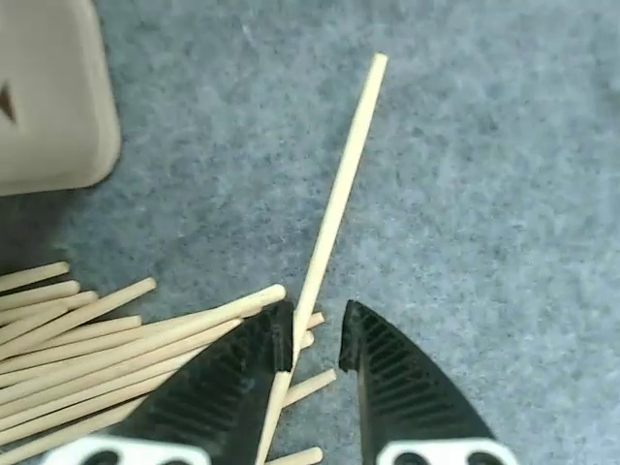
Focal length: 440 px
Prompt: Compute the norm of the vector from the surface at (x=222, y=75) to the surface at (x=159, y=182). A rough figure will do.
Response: 0.04 metres.

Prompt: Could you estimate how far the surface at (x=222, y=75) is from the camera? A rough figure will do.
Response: 0.15 metres.

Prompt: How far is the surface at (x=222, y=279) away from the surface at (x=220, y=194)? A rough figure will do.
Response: 0.03 metres.

